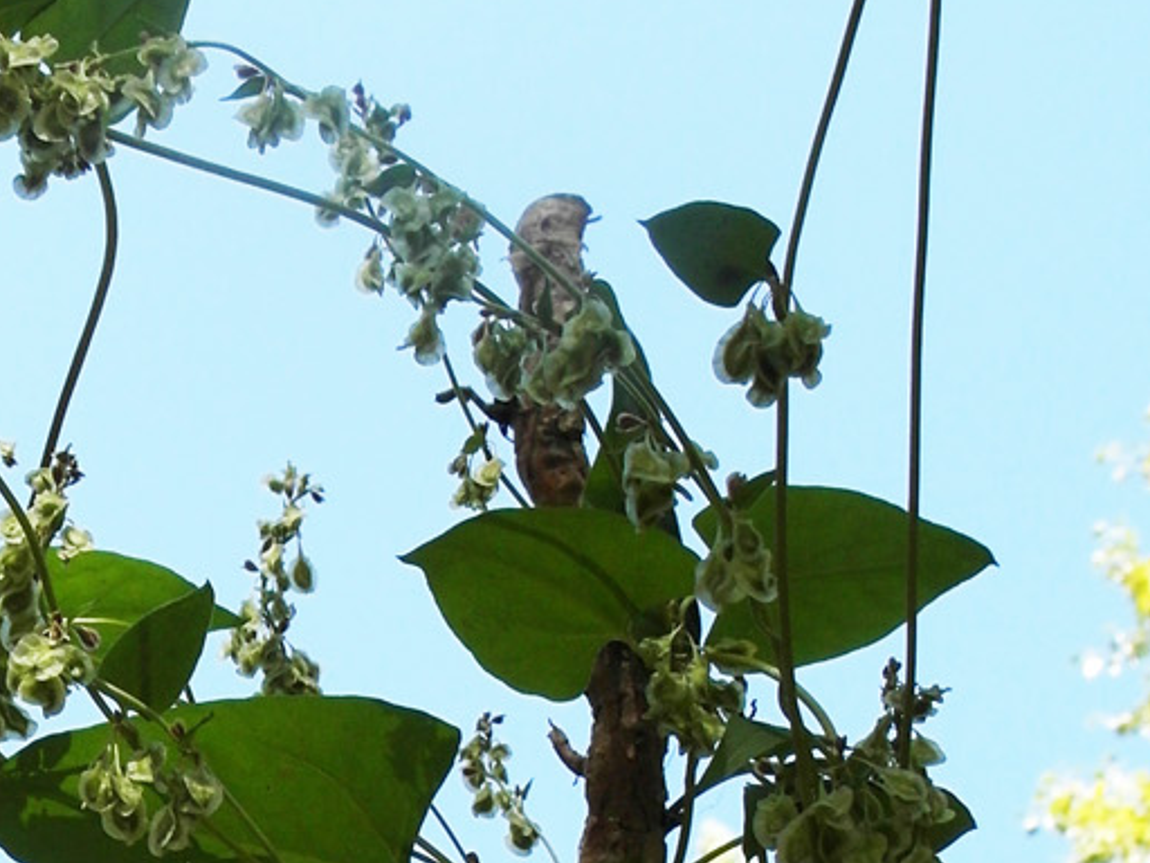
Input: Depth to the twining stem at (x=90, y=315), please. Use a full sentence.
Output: The distance between the lens and the twining stem at (x=90, y=315) is 0.356 metres.
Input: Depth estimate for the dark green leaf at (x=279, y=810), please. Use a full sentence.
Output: From the viewpoint of this photo, the dark green leaf at (x=279, y=810) is 0.342 metres away.
